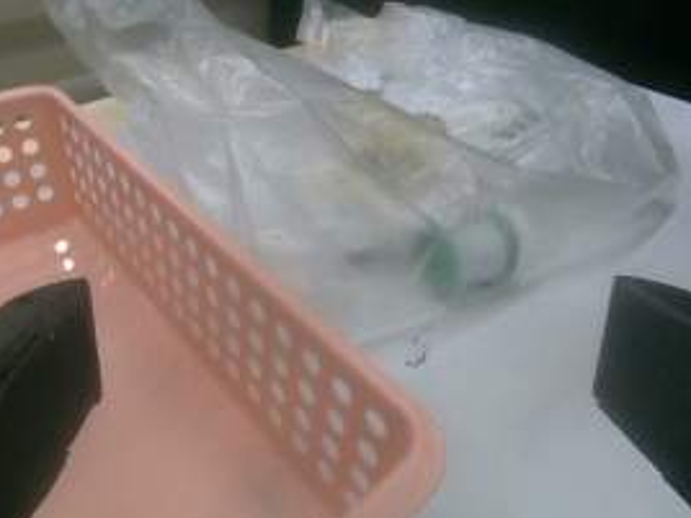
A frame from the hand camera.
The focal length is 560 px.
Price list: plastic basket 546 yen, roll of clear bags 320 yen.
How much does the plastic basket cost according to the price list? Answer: The plastic basket costs 546 yen.
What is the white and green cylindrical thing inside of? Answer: Bag
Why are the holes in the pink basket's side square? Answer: They're actually round or oval.
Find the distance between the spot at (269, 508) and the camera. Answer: 216 mm.
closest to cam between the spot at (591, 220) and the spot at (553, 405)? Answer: The spot at (553, 405).
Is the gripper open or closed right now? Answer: The gripper is open, with its two dark fingers spread apart.
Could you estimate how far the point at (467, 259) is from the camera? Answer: 320 mm.
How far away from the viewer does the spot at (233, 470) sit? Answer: 227 mm.
